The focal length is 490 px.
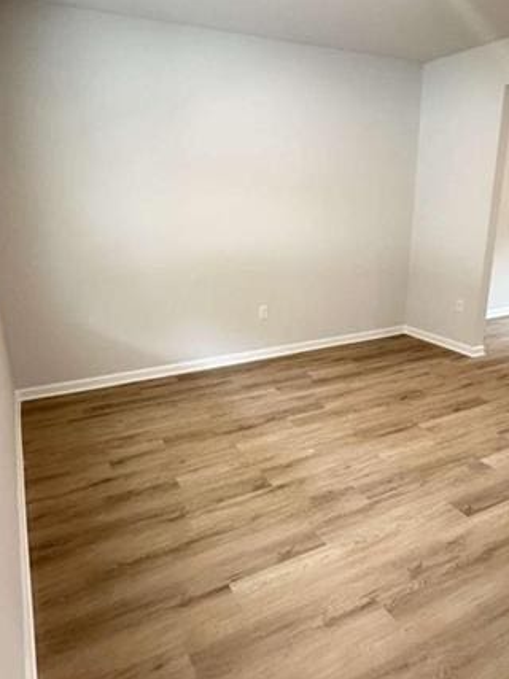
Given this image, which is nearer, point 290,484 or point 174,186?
point 290,484

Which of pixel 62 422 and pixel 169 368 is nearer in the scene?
pixel 62 422

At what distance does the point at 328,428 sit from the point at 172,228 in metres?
1.87

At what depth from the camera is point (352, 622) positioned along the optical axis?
164 cm

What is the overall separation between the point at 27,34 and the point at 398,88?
2.94 metres

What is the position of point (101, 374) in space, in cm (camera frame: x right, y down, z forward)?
(-112, 27, 371)

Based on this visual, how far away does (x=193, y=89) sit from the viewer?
353 centimetres

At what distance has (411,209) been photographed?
4.68 metres

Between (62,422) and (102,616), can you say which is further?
(62,422)

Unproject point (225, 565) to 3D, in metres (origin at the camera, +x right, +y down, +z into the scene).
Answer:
(-0.11, 0.90, 1.93)

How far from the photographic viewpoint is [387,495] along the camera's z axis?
2.32 meters

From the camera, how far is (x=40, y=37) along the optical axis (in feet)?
10.2

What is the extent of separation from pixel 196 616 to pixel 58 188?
275cm

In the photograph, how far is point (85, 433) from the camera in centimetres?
299

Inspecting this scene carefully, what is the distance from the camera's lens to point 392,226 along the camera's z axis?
15.2 feet

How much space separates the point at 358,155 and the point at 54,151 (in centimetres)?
246

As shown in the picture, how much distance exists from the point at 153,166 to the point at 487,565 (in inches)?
125

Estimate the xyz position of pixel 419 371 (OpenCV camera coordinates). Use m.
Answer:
(1.38, 0.27, 3.92)

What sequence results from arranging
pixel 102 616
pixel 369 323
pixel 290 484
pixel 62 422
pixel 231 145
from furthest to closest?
pixel 369 323
pixel 231 145
pixel 62 422
pixel 290 484
pixel 102 616

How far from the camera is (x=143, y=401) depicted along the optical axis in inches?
135

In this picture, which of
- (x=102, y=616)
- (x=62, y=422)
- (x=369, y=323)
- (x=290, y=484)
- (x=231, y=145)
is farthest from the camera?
(x=369, y=323)

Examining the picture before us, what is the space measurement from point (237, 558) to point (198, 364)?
2215 millimetres

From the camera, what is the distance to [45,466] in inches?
104
